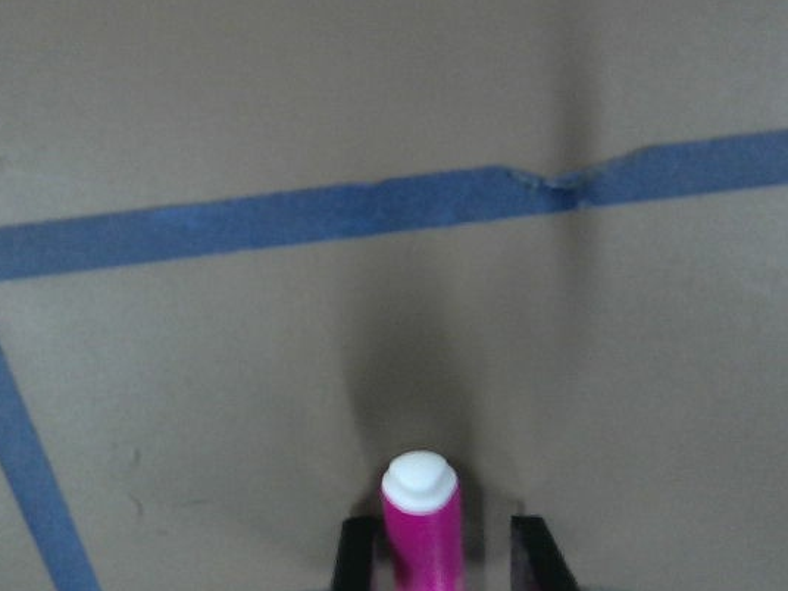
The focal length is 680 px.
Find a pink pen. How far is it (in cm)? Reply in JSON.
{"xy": [421, 493], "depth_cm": 13.5}
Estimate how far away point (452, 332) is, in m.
0.13
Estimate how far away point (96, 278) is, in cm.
12.6
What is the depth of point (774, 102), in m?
0.12
